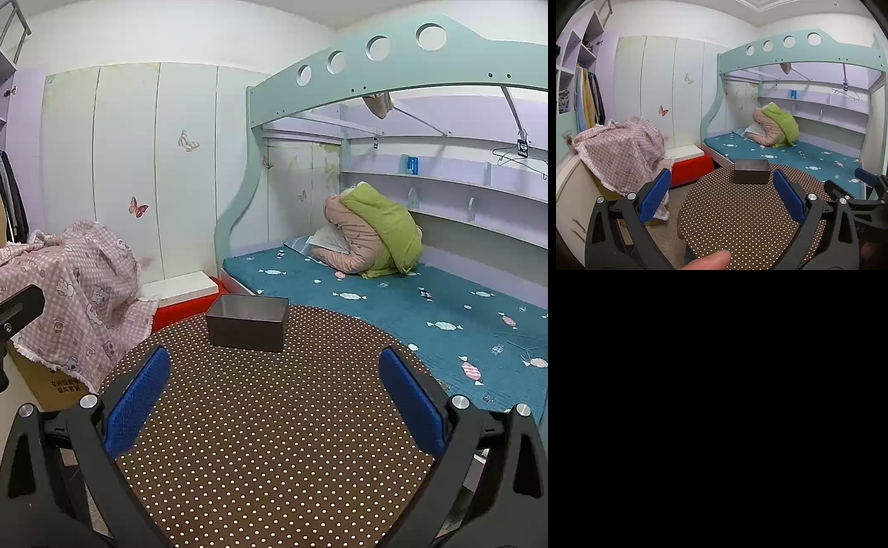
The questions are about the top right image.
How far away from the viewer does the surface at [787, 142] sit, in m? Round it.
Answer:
around 1.57 metres
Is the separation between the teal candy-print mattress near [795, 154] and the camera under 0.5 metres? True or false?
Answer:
false
